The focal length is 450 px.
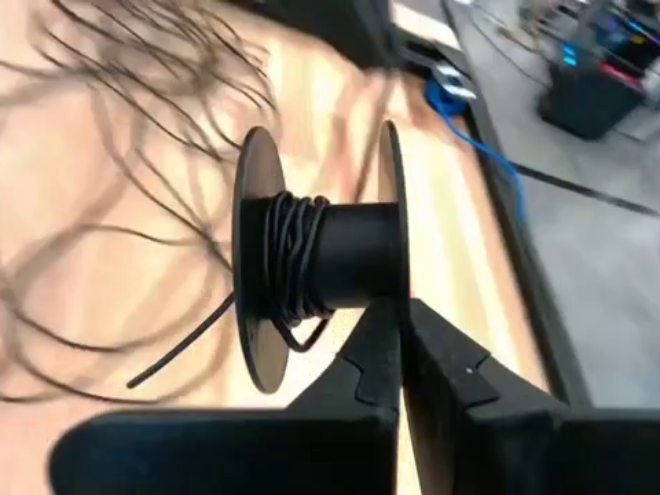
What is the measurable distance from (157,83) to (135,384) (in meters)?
0.279

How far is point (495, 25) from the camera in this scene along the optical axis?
3.067 metres

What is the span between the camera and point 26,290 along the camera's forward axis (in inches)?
11.38

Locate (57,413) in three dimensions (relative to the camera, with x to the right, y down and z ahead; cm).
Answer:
(-15.7, 9.5, 26.3)

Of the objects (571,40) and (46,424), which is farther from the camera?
(571,40)

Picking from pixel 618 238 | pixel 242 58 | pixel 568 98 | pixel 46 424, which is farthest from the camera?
pixel 568 98

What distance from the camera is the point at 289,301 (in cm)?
11.8

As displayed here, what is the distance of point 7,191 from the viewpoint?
1.040 feet

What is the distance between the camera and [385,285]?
4.51 inches

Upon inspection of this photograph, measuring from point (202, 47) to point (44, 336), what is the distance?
33.0 cm

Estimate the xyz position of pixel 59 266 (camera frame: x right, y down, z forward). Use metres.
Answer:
(-0.180, 0.012, 0.305)

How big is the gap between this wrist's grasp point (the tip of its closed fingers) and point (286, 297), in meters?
0.029

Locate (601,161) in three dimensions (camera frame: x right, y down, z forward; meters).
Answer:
(1.683, -0.532, 2.645)

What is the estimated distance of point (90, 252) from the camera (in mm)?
317

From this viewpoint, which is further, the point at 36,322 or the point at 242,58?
the point at 242,58

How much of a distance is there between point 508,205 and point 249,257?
484 mm

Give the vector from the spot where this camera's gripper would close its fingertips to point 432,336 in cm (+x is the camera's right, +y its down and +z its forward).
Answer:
(0.2, -0.2, -2.9)

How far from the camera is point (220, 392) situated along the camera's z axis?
30.4 centimetres

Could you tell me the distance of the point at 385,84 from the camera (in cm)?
58.5

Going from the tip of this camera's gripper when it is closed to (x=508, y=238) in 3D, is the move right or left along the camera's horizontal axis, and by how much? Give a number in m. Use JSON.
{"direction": "right", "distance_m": 0.192}

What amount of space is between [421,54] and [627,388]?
1.716m

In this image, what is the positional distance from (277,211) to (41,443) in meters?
0.229

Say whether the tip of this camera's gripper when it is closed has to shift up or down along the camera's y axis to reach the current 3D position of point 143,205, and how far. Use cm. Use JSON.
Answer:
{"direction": "up", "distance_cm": 5.0}

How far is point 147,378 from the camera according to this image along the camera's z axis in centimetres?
29.0

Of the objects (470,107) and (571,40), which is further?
(571,40)

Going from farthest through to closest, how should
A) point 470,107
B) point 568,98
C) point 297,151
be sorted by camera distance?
point 568,98 > point 470,107 > point 297,151

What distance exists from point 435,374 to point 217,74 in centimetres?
45.9
